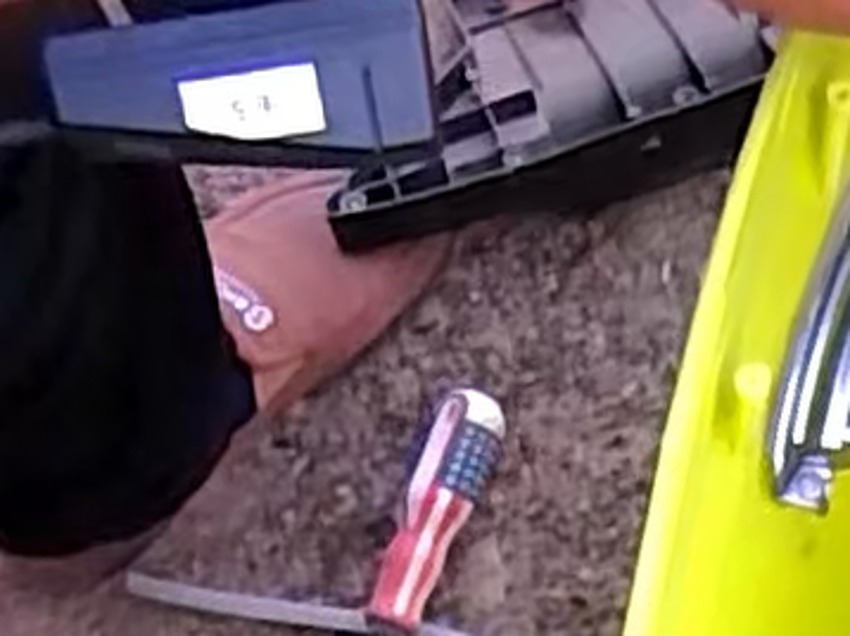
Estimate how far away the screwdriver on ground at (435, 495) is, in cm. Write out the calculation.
Edges: (482, 391), (388, 628)
True size ≈ 11.7 cm
Apparent size = √((482 - 388)² + (628 - 391)²) = 255 px
Focal length ≈ 1620 px
Depth = focal length × true size / apparent size = 1620 × 11.7 / 255 = 74.3 cm
